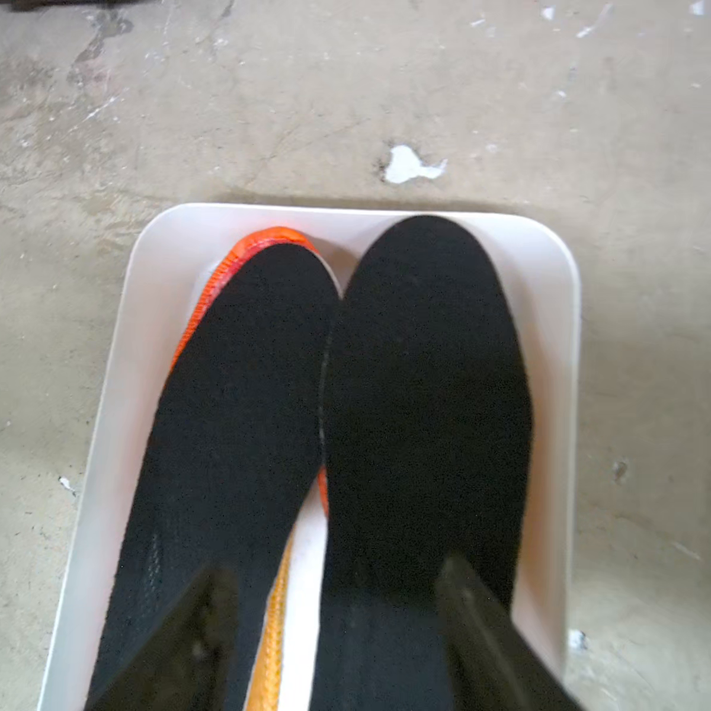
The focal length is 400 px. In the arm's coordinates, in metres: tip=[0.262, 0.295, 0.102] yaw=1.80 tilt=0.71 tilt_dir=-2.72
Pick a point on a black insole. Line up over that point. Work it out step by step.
Black insole: at (425, 396)
Where the gripper would land: (355, 537)
Gap right in the picture ≈ 0.027 m
Gap up in the picture ≈ 0.049 m
Picture right, in the arm's axes = (cos(yaw), sin(yaw)) = (cos(1.80), sin(1.80)) = (-0.227, 0.974)
Picture up, in the arm's axes = (-sin(yaw), cos(yaw)) = (-0.974, -0.227)
Move = gap right * picture right + gap up * picture up = 0.027 * (-0.227, 0.974) + 0.049 * (-0.974, -0.227) = (-0.054, 0.015) m
Goal = tip + move = (0.262, 0.295) + (-0.054, 0.015) = (0.208, 0.310) m
Distance to move = sqrt((-0.054)^2 + 0.015^2) = 0.056 m
Already lined up (within 0.02 m)? 0.056 >= 0.02, so no
